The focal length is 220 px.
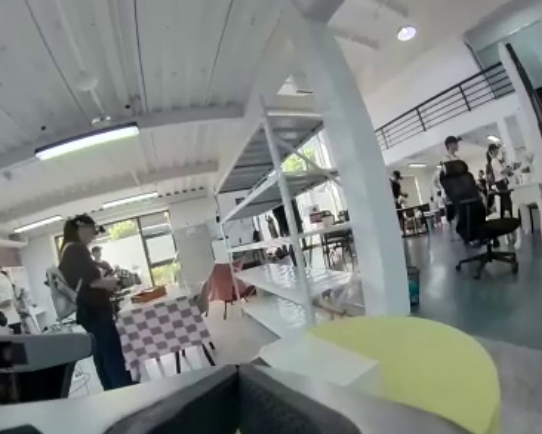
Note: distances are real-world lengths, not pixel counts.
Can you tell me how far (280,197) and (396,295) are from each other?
1.45 meters

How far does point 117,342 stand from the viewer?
1393mm

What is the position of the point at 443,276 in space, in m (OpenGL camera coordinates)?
(1.838, -0.555, -2.054)

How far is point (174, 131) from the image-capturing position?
121.05 inches

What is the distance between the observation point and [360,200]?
144.6 cm

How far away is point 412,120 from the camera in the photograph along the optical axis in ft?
20.03

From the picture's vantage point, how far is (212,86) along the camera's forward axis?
2439 mm

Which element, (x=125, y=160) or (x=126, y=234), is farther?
(x=126, y=234)

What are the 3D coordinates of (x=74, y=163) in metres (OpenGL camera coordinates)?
(-2.946, 0.937, -2.693)

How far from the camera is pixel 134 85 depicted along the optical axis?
1925mm

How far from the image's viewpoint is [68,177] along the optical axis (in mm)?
2904

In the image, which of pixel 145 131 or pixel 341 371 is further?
pixel 145 131

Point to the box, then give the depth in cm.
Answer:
[319,357], 40.3 cm

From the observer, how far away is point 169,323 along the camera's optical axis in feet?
4.84

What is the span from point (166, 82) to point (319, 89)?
159.7 centimetres

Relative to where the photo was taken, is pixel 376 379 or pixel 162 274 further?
pixel 162 274

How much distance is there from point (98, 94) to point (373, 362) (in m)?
2.84

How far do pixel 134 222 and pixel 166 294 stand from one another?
3261mm
